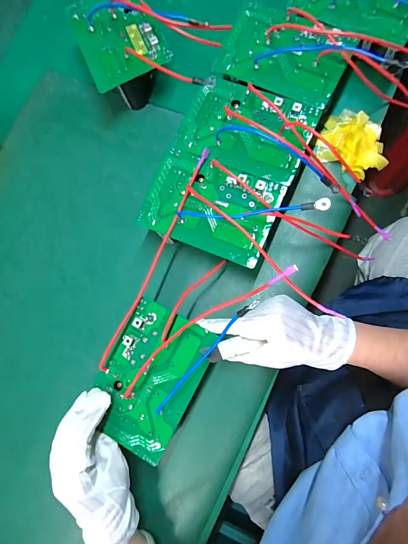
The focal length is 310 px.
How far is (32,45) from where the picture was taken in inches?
21.67

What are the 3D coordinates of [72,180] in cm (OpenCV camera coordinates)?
(-19.8, -13.5, 48.8)

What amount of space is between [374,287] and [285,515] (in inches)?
16.19

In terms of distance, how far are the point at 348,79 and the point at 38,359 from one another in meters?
0.58

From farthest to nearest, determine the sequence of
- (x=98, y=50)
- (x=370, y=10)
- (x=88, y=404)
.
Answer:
(x=98, y=50) → (x=370, y=10) → (x=88, y=404)

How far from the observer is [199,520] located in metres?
0.36

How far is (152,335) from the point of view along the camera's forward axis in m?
0.37

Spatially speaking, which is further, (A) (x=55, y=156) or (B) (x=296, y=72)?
(A) (x=55, y=156)

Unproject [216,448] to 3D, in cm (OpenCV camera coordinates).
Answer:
(1.6, 22.1, 37.7)

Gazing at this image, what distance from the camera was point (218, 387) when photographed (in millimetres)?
388

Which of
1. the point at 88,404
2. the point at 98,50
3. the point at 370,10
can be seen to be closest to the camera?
the point at 88,404

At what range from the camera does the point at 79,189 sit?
1.579 feet

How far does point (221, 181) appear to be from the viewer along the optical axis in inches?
15.40

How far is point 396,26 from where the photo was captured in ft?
1.26

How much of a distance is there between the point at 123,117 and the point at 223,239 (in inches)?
10.78

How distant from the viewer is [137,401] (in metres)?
0.35

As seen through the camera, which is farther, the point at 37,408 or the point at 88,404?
the point at 37,408

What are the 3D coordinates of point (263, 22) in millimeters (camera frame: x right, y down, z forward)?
(79, -324, 426)

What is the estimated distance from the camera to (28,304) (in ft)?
1.52

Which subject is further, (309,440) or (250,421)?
(309,440)

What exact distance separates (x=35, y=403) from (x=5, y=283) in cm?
17.9

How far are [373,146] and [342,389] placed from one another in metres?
0.34

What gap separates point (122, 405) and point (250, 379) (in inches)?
6.18
